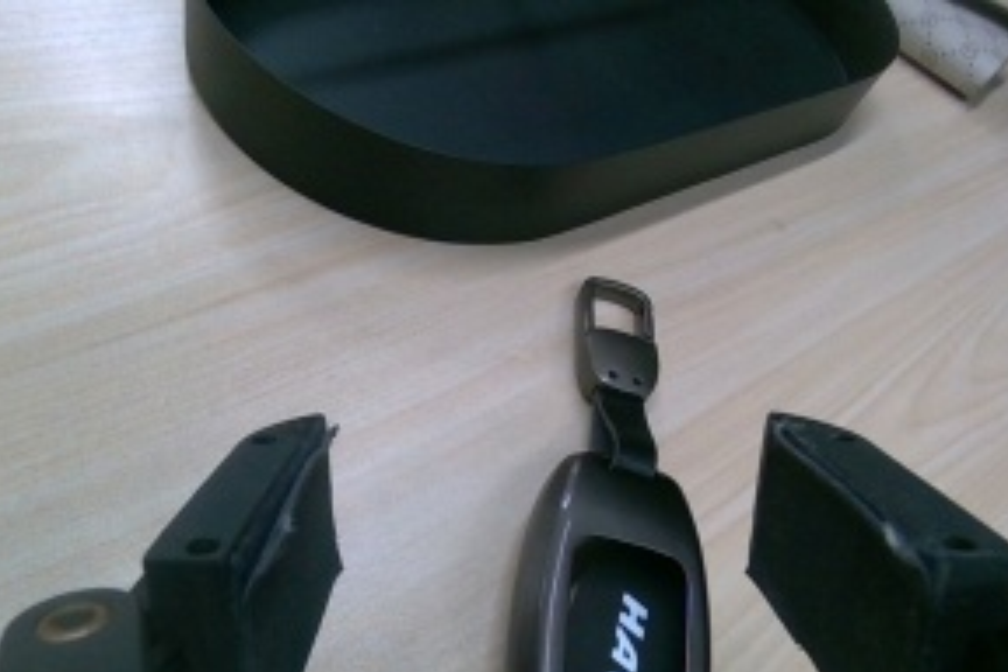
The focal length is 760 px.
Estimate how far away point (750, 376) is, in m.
0.221
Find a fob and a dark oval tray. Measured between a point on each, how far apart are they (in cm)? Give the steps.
Fob: pixel (610, 635), depth: about 14.8 cm
Dark oval tray: pixel (481, 120), depth: about 24.7 cm
Gap across the image: about 14.2 cm
Depth gap = 24.7 - 14.8 = 9.9 cm
Total distance = sqrt(gap across the image^2 + depth gap^2) = sqrt(14.2^2 + 9.9^2) = 17.3 cm
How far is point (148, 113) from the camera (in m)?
0.207
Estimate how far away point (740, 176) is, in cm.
27.3
